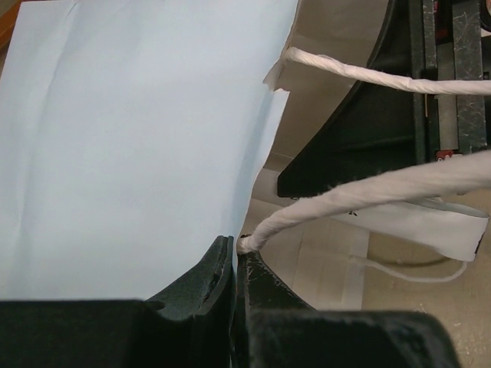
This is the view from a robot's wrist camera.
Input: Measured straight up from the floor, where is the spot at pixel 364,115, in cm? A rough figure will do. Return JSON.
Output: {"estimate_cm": 15}
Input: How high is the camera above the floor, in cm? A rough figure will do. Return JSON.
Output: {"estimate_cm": 31}
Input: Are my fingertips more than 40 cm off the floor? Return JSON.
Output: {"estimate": false}
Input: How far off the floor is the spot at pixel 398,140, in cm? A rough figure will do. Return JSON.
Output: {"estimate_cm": 15}
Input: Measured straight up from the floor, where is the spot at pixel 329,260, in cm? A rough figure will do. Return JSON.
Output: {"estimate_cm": 0}
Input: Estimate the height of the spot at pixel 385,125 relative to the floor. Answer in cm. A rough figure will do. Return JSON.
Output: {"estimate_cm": 15}
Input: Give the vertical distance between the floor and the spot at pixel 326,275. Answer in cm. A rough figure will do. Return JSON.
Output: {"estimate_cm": 0}
